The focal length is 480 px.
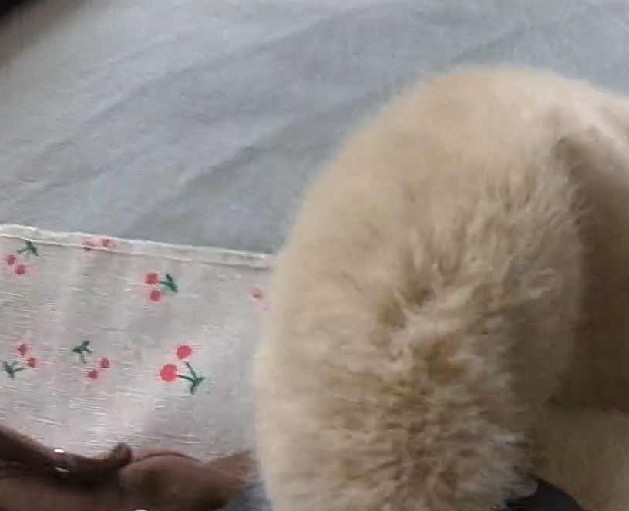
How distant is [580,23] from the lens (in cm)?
27.4

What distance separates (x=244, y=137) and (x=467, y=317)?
135mm

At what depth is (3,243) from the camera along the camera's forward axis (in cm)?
14.9

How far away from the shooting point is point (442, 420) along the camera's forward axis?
0.068 meters

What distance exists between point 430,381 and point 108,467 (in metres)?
0.103

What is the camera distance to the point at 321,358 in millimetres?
75

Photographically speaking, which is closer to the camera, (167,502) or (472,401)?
(472,401)

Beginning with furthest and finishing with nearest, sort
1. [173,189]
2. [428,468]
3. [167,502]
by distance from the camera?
[173,189]
[167,502]
[428,468]

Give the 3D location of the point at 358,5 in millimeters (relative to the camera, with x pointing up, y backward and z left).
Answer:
(136, -232, -19)

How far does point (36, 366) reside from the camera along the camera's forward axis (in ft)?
0.440

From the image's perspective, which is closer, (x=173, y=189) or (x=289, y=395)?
(x=289, y=395)

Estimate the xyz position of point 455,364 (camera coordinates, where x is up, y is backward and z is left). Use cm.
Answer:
(-1.7, -7.0, -2.2)

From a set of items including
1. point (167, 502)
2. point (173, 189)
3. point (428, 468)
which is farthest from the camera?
point (173, 189)

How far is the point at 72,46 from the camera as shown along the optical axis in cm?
19.2

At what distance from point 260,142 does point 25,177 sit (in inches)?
3.81

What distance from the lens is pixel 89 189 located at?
16.3 centimetres

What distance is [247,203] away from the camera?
171 millimetres

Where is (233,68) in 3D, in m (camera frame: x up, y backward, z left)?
(0.082, -0.197, 0.038)

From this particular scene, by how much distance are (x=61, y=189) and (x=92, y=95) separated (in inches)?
1.86

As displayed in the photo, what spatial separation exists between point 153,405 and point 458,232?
108 mm

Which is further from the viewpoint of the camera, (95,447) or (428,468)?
(95,447)

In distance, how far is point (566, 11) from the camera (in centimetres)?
27.8

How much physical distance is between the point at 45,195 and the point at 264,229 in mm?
87
